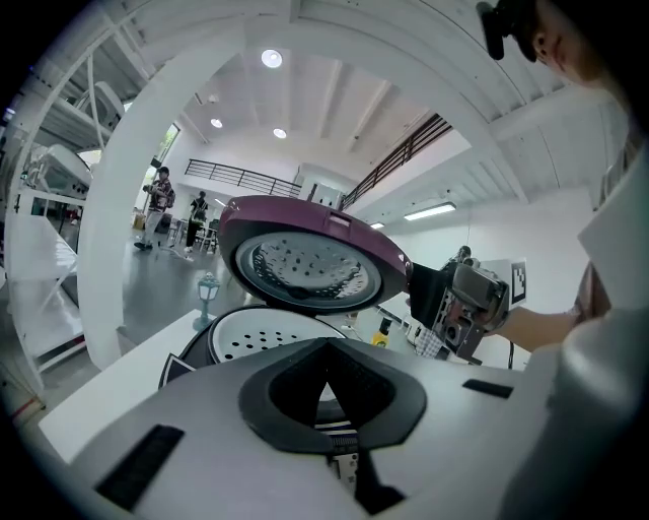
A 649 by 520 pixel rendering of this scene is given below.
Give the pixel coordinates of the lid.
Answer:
[303, 266]

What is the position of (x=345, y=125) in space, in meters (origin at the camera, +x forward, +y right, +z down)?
(4.962, 0.843, -5.527)

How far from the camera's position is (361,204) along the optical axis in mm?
3984

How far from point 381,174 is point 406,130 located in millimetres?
2795

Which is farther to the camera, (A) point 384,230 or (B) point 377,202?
(A) point 384,230

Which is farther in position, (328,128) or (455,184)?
(328,128)

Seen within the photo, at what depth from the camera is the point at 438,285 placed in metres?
0.20

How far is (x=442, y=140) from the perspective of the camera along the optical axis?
1.44 metres

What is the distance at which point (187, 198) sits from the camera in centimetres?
538.7

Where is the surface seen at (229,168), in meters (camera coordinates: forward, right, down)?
(5.454, -4.131, -4.105)

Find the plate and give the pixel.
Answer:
(259, 335)

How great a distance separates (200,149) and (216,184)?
86.60 inches

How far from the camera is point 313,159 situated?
6.21 m

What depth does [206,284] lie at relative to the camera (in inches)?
16.25

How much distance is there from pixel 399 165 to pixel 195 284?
4.30 metres

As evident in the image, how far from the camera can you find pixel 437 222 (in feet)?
9.38

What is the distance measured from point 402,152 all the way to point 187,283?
4.72m

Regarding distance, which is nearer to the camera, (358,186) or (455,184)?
(455,184)

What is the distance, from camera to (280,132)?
15.475 ft
